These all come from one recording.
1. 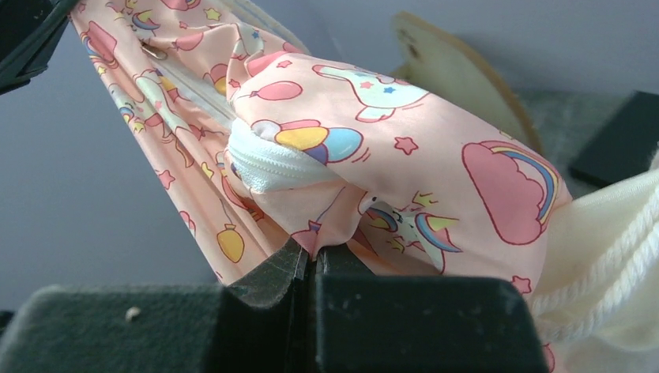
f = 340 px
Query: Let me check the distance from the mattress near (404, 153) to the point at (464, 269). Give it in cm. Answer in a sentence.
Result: Measured point to point, the mattress near (404, 153) and the point at (464, 269) are 4.1 cm apart.
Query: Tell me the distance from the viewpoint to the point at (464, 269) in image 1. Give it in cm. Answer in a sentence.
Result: The range from the camera to the point at (464, 269) in image 1 is 10.5 cm.
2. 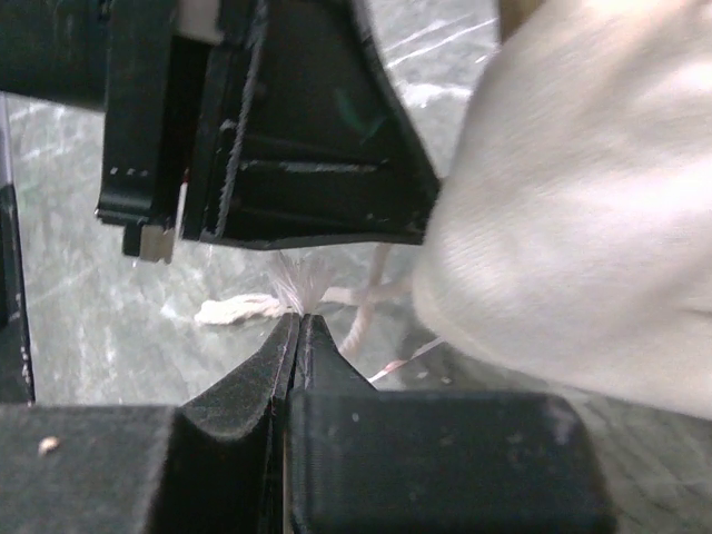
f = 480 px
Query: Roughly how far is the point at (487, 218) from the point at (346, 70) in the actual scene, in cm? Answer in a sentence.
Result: The point at (487, 218) and the point at (346, 70) are 5.0 cm apart.
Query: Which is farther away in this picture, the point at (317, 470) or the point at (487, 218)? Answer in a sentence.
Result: Of the point at (317, 470) and the point at (487, 218), the more remote from the camera is the point at (487, 218).
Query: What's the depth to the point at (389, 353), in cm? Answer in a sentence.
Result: The point at (389, 353) has a depth from the camera of 20.0 cm.
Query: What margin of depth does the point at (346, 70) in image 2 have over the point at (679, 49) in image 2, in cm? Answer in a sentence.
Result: How much farther the point at (346, 70) in image 2 is than the point at (679, 49) in image 2 from the camera: 4.3 cm.
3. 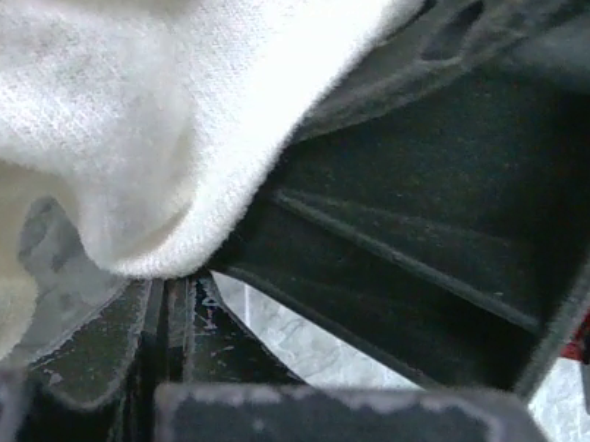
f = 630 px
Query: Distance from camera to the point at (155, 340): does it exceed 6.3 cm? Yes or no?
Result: yes
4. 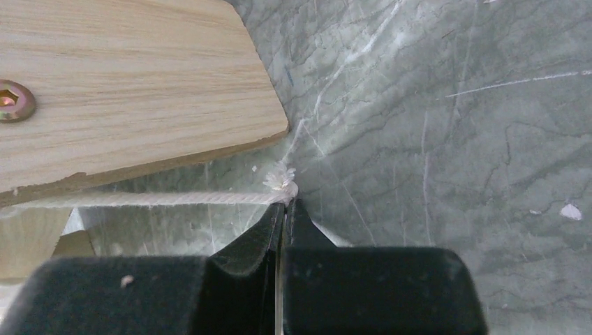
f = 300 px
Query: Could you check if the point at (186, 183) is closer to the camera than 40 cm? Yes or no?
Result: yes
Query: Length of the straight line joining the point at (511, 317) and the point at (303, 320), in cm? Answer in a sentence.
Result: A string stretched from the point at (511, 317) to the point at (303, 320) would measure 10.6 cm.
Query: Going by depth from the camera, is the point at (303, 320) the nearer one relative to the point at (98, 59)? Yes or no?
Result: yes
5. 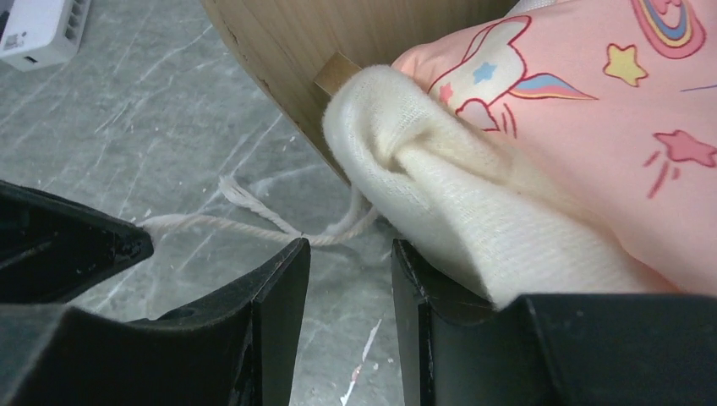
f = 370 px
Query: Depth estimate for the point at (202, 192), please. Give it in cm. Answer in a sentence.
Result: The camera's distance to the point at (202, 192) comes out to 26.7 cm.
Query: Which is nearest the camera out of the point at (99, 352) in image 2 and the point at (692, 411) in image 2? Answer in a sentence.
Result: The point at (99, 352) in image 2 and the point at (692, 411) in image 2 differ in depth, and the closer of them is the point at (692, 411) in image 2.
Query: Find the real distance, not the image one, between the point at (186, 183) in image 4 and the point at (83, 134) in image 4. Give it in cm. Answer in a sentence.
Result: The point at (83, 134) in image 4 lies at a distance from the point at (186, 183) in image 4 of about 14.6 cm.
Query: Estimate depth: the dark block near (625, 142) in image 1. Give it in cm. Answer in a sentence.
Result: The distance from the camera to the dark block near (625, 142) in image 1 is 47.6 cm.
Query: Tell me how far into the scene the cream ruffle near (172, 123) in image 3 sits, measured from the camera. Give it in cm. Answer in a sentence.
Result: Along the camera's viewing axis, the cream ruffle near (172, 123) in image 3 is 8.1 cm out.
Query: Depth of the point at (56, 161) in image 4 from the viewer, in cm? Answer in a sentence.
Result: The point at (56, 161) in image 4 sits 7.9 cm from the camera.
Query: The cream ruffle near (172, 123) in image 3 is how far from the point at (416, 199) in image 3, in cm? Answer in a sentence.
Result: Measured point to point, the point at (416, 199) in image 3 and the cream ruffle near (172, 123) in image 3 are 4.0 cm apart.
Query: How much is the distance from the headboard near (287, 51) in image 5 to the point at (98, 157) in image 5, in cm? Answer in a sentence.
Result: The actual distance between the headboard near (287, 51) in image 5 and the point at (98, 157) in image 5 is close to 28.2 cm.
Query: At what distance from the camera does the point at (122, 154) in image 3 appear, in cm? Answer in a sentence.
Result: The z-distance from the camera to the point at (122, 154) in image 3 is 7.8 cm.
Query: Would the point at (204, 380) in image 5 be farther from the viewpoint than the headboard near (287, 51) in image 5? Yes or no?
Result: no
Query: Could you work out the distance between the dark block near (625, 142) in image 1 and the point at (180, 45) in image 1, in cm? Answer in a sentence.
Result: The distance separating the dark block near (625, 142) in image 1 and the point at (180, 45) in image 1 is roughly 57.9 cm.
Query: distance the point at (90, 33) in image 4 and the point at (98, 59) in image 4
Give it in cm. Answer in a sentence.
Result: In the real scene, the point at (90, 33) in image 4 and the point at (98, 59) in image 4 are separated by 1.0 cm, point to point.
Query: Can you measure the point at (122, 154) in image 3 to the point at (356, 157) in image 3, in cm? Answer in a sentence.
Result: From the point at (122, 154) in image 3 to the point at (356, 157) in image 3 it is 3.6 cm.
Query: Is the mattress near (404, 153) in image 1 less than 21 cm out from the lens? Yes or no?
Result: yes
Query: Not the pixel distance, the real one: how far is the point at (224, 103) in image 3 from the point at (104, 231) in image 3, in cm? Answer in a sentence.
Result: The 3D distance between the point at (224, 103) in image 3 and the point at (104, 231) in image 3 comes to 2.6 cm.
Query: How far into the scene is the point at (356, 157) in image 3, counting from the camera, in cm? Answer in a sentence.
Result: The range from the camera to the point at (356, 157) in image 3 is 9.7 cm.
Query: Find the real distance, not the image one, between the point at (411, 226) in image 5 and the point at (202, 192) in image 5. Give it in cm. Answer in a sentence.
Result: From the point at (411, 226) in image 5 to the point at (202, 192) in image 5 it is 21.8 cm.
